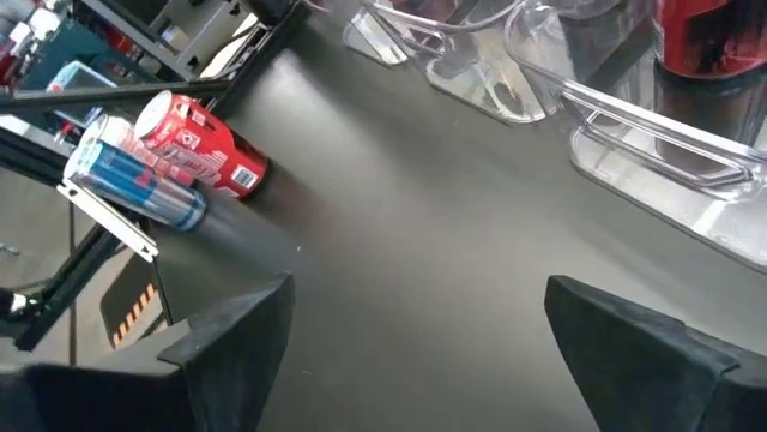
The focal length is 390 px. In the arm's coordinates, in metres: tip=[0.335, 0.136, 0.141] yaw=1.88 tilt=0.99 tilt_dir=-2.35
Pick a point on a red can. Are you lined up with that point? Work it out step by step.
Red can: at (182, 132)
Going straight down, the gripper lands at: (553, 350)
Offset right in the picture ≈ -0.270 m
Offset up in the picture ≈ 0.205 m
Picture right, in the arm's axes = (cos(yaw), sin(yaw)) = (cos(1.88), sin(1.88)) = (-0.304, 0.953)
Picture up, in the arm's axes = (-sin(yaw), cos(yaw)) = (-0.953, -0.304)
Move = offset right × picture right + offset up × picture up = -0.270 × (-0.304, 0.953) + 0.205 × (-0.953, -0.304) = (-0.113, -0.320) m
Target = tip + move = (0.335, 0.136) + (-0.113, -0.320) = (0.222, -0.184) m
Length of the move = √((-0.113)² + (-0.320)²) = 0.339 m
Lined up (within 0.02 m)? 0.339 ≥ 0.02, so no
